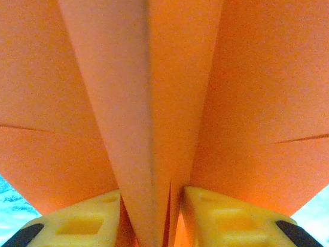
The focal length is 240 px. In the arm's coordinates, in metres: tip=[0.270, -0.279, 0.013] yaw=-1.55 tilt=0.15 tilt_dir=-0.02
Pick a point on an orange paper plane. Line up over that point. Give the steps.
Orange paper plane: pixel (102, 74)
Going straight down, the gripper lands at: (156, 198)
Offset right in the picture ≈ -0.012 m
Offset up in the picture ≈ 0.053 m
Picture right, in the arm's axes = (cos(yaw), sin(yaw)) = (cos(-1.55), sin(-1.55)) = (0.021, -1.000)
Picture up, in the arm's axes = (-sin(yaw), cos(yaw)) = (1.000, 0.021)
Move = offset right × picture right + offset up × picture up = -0.012 × (0.021, -1.000) + 0.053 × (1.000, 0.021) = (0.053, 0.013) m
New position = tip + move = (0.270, -0.279) + (0.053, 0.013) = (0.323, -0.266) m
Distance to move = √(0.053² + 0.013²) = 0.055 m
Lined up before moving (within 0.02 m)? 0.055 ≥ 0.02, so no
